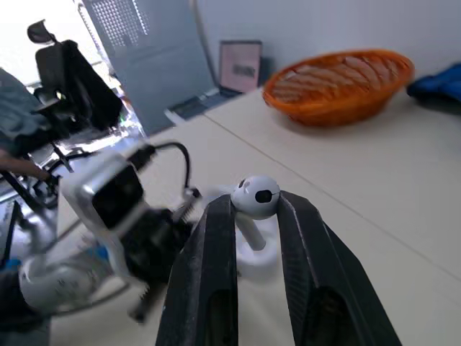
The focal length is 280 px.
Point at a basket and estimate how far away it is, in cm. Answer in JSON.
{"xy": [343, 88], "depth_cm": 61.2}
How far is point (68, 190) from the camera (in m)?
0.201
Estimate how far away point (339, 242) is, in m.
0.070
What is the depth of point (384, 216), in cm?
34.0
